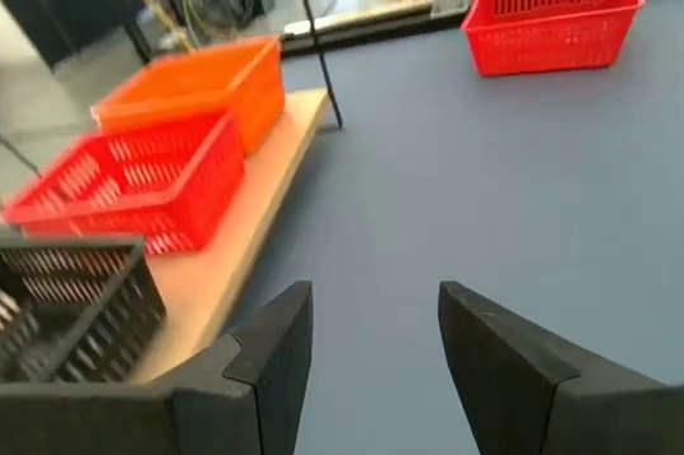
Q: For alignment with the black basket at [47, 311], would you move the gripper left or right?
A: I'm going with left.
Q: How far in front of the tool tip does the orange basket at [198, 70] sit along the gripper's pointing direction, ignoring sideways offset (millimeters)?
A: About 344 mm.
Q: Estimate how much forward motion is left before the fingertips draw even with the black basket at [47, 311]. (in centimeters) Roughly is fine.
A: Still 15 cm.
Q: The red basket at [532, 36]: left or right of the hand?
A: The answer is right.
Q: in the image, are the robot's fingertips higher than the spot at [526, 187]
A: No.
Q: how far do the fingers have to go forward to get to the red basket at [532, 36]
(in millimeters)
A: I'd say 339 mm.
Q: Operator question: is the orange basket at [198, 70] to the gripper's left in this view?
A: yes
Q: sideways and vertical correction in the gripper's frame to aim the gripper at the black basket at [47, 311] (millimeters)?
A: Move the gripper 211 mm left and 91 mm down.
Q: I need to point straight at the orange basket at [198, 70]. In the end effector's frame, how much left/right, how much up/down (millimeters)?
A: Go 152 mm left and 68 mm up.
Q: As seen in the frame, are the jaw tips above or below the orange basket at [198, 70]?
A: The jaw tips appear below the orange basket at [198, 70] in the frame.
